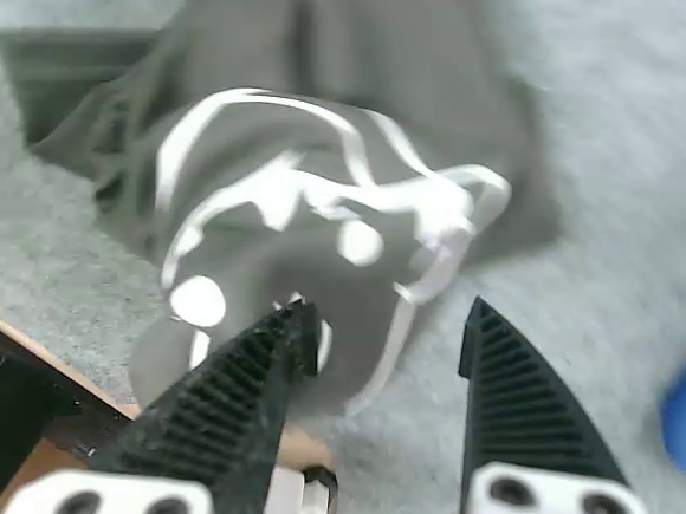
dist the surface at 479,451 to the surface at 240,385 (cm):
4.5
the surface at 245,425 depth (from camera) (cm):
9.4
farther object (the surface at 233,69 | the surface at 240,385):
surface at 233,69
